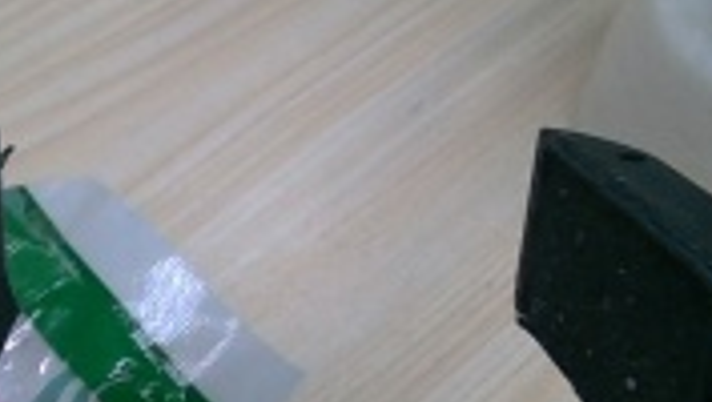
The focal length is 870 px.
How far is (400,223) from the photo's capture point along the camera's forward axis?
202 mm

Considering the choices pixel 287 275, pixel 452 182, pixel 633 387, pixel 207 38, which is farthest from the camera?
pixel 207 38

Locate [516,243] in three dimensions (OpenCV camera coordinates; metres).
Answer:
(0.034, 0.009, 0.202)

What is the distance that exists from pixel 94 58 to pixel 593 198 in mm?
164

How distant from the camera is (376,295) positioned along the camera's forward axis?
18.9 centimetres

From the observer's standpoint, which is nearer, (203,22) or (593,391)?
(593,391)

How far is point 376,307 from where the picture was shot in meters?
0.188

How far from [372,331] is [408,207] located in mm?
34

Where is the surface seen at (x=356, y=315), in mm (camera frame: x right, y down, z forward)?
(-1, 24, 186)

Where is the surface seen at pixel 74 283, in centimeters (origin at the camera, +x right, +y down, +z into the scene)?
(-4.2, 1.2, 12.4)

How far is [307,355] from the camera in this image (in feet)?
0.588

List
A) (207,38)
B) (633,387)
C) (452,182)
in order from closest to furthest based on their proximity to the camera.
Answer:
(633,387) < (452,182) < (207,38)

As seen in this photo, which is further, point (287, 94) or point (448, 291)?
point (287, 94)

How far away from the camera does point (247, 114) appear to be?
217mm

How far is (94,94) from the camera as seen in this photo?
8.51 inches

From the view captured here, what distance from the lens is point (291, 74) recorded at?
0.227m

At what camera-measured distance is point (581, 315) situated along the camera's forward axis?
0.321 ft

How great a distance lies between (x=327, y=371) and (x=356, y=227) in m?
0.037

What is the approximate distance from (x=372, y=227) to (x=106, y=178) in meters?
0.063

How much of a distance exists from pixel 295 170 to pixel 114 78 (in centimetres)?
5.5

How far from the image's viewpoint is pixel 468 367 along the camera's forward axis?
0.598 ft

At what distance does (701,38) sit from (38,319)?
4.91 inches
